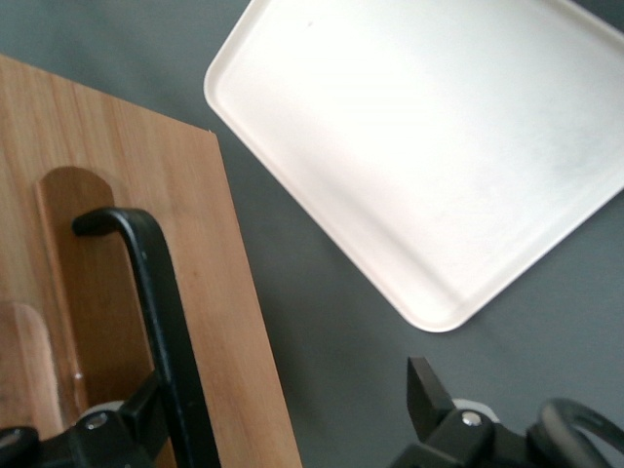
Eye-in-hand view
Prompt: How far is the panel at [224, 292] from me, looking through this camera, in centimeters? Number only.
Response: 21.7

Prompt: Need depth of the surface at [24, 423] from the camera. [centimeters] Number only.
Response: 12.7

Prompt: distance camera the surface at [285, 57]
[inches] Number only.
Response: 15.6

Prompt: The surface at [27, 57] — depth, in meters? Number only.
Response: 0.587

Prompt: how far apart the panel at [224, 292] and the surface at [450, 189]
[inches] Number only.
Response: 8.7

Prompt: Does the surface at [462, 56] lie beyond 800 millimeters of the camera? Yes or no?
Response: No.

